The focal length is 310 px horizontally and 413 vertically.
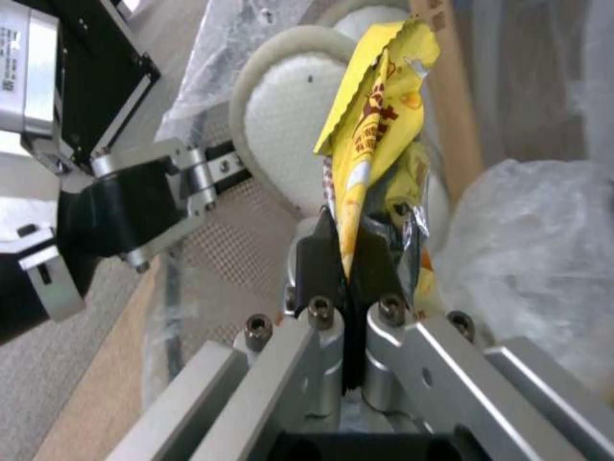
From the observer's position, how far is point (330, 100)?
0.541 ft

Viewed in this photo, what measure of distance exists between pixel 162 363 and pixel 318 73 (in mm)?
132

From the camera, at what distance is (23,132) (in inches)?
5.46

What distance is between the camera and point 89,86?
126.3cm

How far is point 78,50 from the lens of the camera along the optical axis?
3.994 feet

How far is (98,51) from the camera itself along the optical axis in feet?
4.170

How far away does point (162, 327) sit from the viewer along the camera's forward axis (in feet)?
0.505

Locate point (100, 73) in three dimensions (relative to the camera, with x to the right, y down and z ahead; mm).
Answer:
(-870, -491, 1284)

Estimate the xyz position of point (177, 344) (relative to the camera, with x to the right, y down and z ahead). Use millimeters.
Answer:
(-64, 42, 153)

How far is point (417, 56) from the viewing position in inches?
5.02

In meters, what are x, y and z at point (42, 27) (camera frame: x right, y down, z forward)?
(-0.122, -0.070, 0.142)

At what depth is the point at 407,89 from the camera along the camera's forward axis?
0.127m

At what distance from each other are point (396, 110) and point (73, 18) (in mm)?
1540

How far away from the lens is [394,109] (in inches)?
4.95
